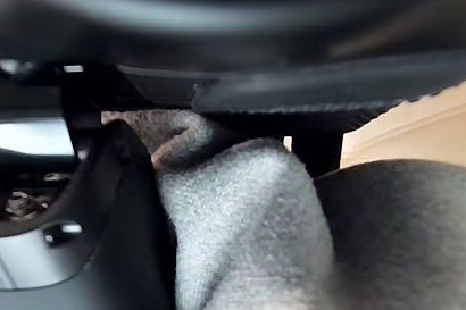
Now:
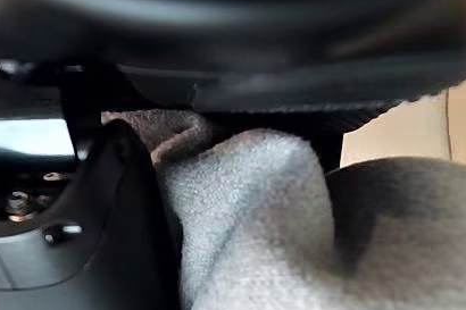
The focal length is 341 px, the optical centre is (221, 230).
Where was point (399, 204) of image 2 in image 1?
on the gripper
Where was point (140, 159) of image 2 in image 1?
on the gripper
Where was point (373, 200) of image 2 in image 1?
on the gripper
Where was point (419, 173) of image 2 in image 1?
on the gripper
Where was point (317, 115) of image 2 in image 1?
on the gripper
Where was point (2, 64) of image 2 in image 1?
on the gripper
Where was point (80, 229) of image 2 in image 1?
on the gripper
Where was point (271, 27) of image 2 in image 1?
on the gripper
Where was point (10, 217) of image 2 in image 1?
on the gripper
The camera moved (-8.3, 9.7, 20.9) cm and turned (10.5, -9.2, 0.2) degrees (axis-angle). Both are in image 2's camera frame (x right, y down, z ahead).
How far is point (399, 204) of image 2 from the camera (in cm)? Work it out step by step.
Match in image 1: it moves with the camera, so can't triangulate
Depth ≈ 6.9 cm
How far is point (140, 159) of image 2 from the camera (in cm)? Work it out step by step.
Match in image 1: it moves with the camera, so can't triangulate
Depth ≈ 6.3 cm
